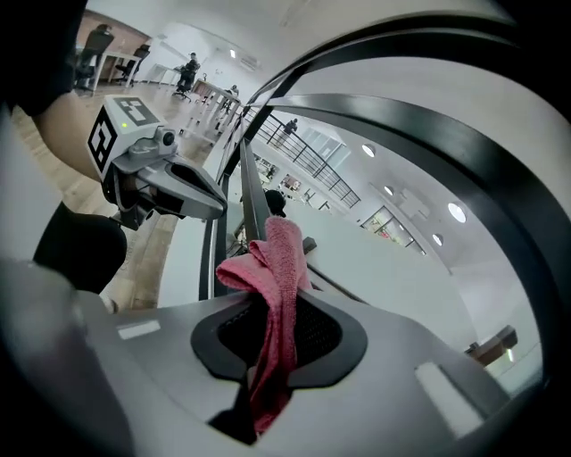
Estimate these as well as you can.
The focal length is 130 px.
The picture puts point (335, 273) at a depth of 1.32 m.
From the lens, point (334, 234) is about 1.50 m away.
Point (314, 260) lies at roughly 1.58 m from the camera.
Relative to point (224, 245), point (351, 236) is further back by 1.01 m.
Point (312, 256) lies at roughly 1.62 m from the camera.
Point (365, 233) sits 1.23 m from the camera.
